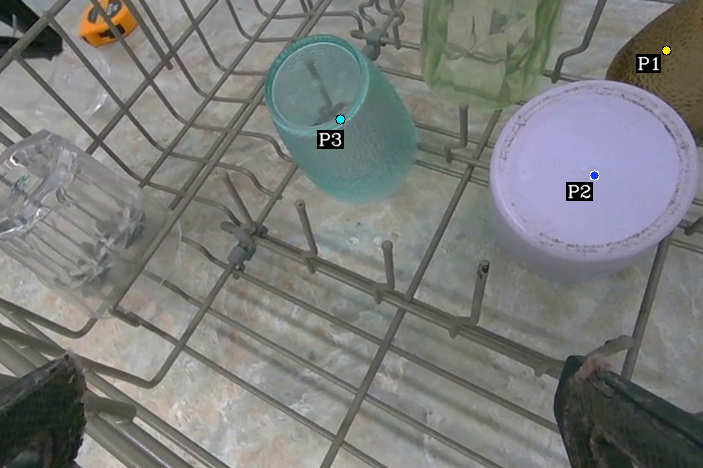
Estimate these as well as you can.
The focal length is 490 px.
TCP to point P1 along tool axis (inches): 6.7
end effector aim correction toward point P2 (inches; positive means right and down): +3.5, -0.5
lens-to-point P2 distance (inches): 6.2
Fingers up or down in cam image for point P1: up
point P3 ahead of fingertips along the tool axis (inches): 6.3
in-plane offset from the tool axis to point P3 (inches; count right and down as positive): +0.5, -0.3
